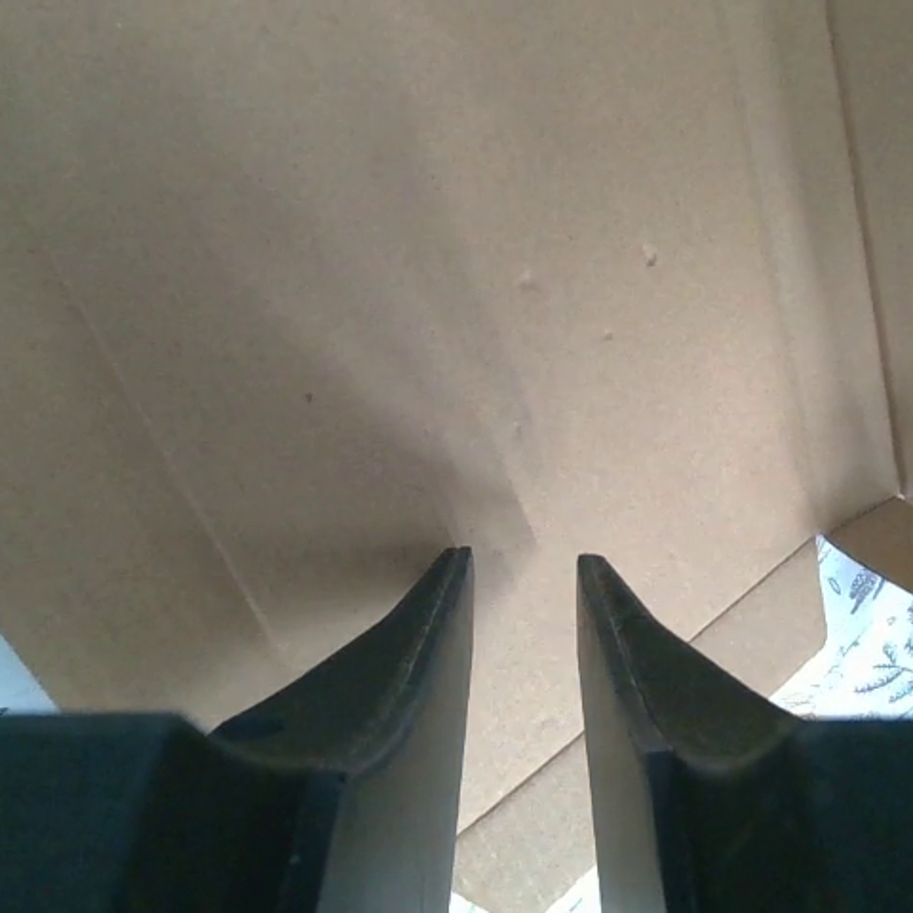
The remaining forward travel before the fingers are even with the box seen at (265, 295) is 2.0 centimeters.
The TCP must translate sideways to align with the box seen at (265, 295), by 4.1 centimeters to the left.
